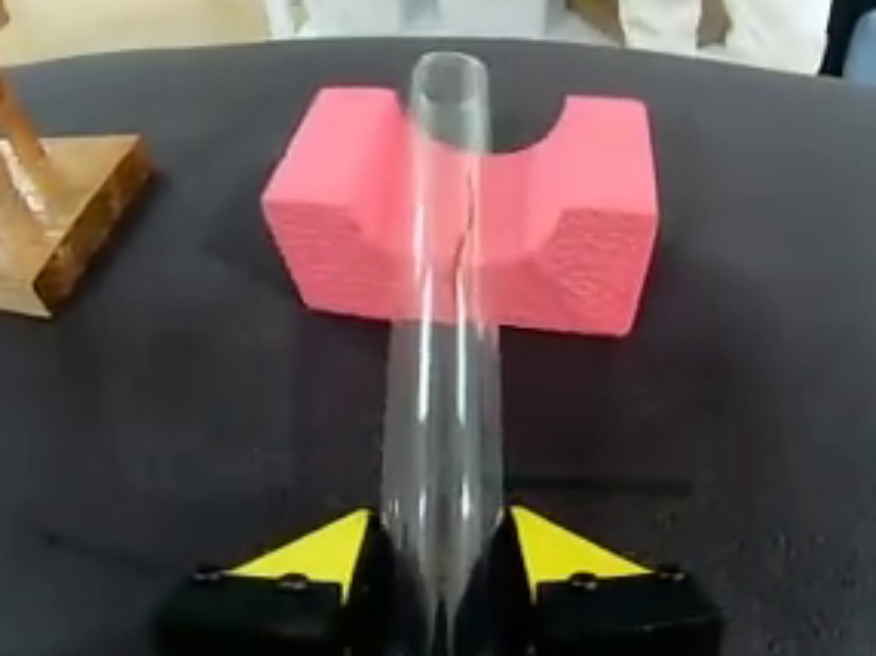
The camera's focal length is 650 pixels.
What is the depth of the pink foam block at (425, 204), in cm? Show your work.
True size: about 8.2 cm
Edges: (265, 193), (656, 220)
Size in pixels = sqrt((656 - 265)^2 + (220 - 193)^2) = 392 px
Distance = focal length * true size / size in pixels = 650 * 8.2 / 392 = 13.6 cm
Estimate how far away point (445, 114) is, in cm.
15.1
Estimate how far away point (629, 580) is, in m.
0.08
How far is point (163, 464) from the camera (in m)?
0.13
